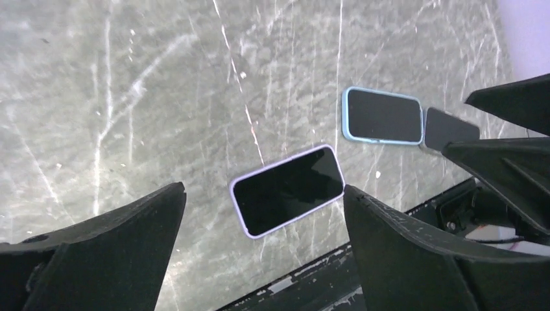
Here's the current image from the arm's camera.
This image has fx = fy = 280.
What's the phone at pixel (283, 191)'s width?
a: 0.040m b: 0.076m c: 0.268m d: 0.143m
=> b
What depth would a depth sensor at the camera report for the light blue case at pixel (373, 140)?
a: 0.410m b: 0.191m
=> a
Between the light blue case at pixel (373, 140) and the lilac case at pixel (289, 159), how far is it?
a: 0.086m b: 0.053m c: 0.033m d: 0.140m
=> d
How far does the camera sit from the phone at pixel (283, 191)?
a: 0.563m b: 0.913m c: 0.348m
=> c
